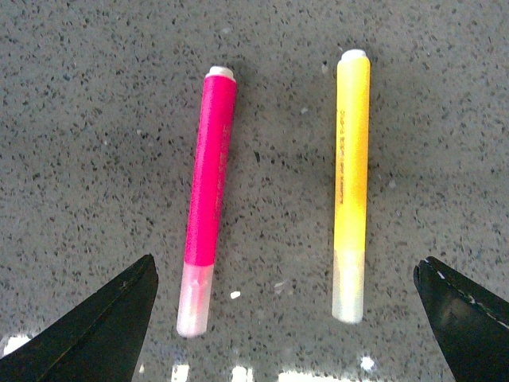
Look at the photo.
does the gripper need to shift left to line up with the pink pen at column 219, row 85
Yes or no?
yes
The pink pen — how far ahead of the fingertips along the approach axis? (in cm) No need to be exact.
The forward distance from the fingertips along the approach axis to the pink pen is 8 cm.
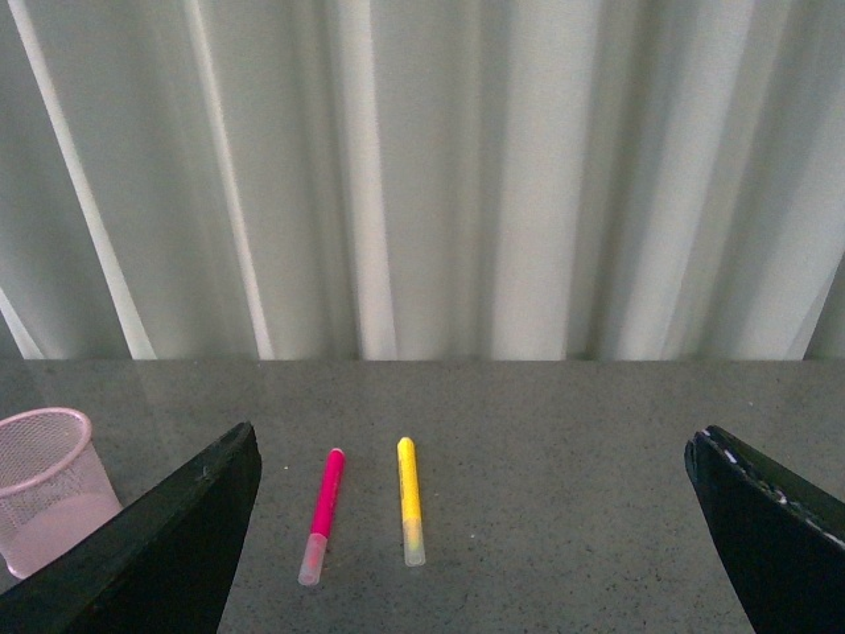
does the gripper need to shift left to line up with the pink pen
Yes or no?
yes
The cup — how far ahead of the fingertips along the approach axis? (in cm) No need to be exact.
The forward distance from the fingertips along the approach axis to the cup is 17 cm.
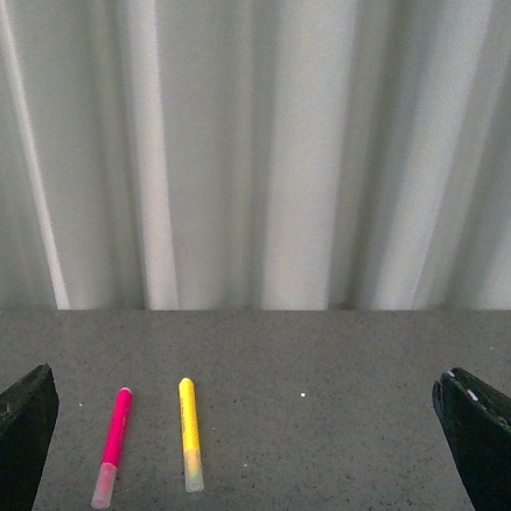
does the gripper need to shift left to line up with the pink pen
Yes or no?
yes
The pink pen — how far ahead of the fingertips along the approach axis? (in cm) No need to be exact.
The forward distance from the fingertips along the approach axis to the pink pen is 22 cm.
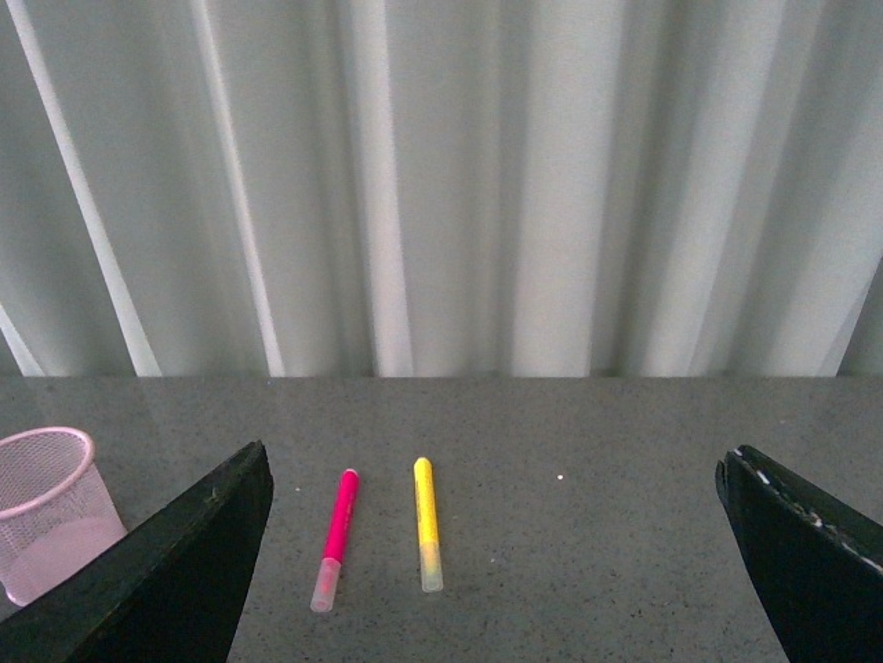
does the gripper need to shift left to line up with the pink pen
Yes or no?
yes
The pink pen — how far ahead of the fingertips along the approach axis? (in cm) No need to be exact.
The forward distance from the fingertips along the approach axis to the pink pen is 21 cm.
